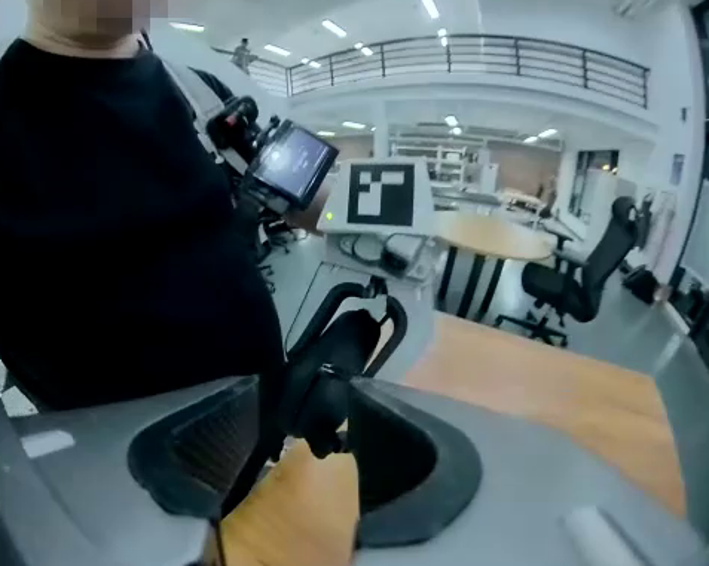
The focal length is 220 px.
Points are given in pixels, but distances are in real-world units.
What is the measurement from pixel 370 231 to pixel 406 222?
0.03 meters

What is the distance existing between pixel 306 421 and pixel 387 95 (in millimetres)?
4968

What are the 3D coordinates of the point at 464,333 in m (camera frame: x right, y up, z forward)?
(0.326, -0.149, 0.653)

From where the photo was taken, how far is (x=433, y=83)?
3.12 m

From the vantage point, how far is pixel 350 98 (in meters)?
3.74

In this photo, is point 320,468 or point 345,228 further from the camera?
point 320,468

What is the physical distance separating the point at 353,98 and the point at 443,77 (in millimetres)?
1760

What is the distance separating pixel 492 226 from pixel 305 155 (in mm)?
1788

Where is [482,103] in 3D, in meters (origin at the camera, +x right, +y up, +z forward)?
(2.400, 3.041, 3.151)

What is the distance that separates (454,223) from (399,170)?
5.496 feet

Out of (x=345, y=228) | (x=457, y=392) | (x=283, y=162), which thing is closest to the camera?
(x=345, y=228)

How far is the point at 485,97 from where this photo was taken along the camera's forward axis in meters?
2.94

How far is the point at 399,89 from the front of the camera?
3395 mm

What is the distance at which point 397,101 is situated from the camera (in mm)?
3592

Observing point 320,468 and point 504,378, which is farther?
point 504,378

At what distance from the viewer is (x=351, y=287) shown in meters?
0.20

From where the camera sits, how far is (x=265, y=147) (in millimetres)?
247

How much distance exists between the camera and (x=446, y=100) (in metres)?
3.29

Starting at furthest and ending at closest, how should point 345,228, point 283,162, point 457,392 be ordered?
1. point 457,392
2. point 283,162
3. point 345,228

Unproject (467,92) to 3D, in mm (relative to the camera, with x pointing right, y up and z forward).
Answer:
(2076, 3117, 3014)

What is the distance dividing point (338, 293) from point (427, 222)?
0.09 meters

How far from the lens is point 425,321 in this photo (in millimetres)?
184

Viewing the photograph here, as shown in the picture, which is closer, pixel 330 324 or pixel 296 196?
pixel 330 324
